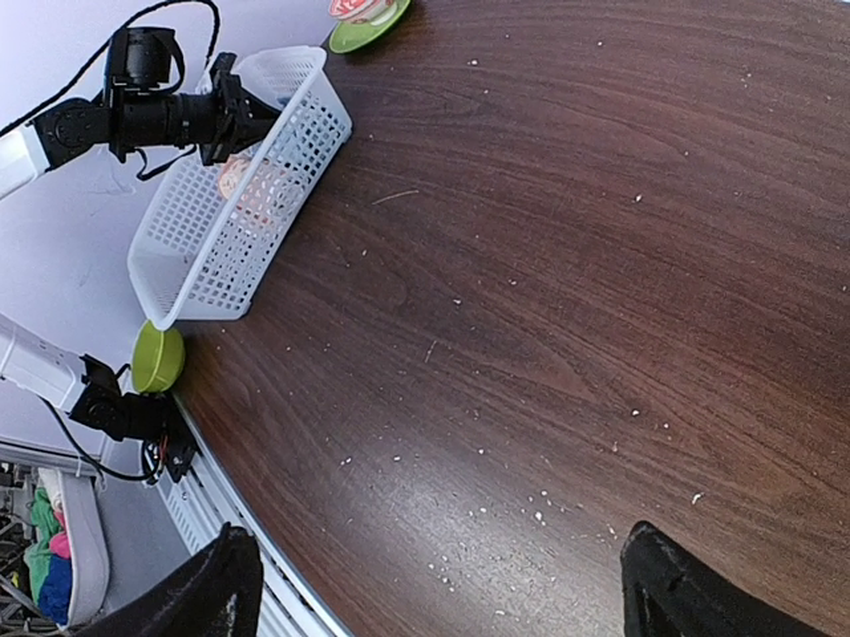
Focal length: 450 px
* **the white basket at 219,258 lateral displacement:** Left: 8.7 inches.
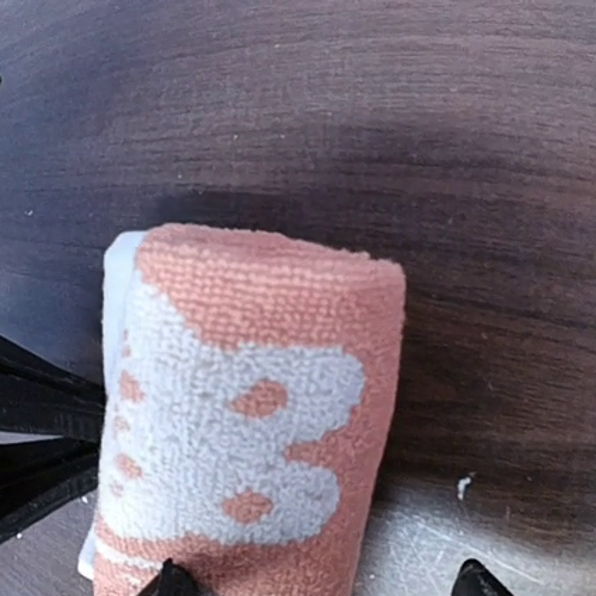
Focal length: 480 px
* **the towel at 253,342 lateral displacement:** Left: 0.5 inches.
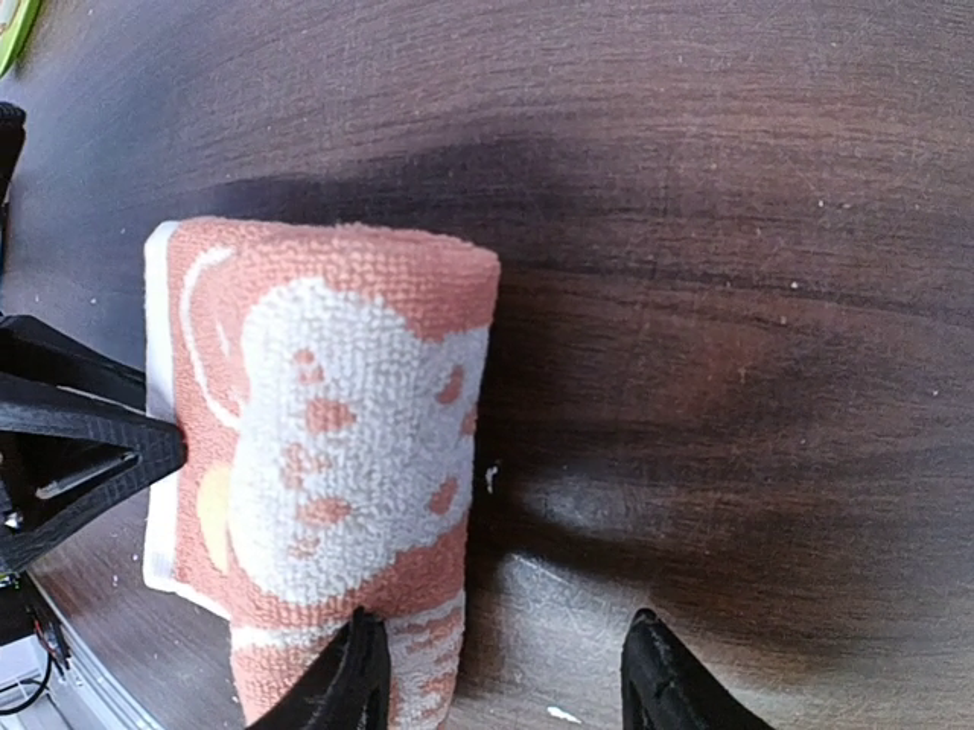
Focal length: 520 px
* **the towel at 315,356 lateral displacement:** Left: 1.0 inches.
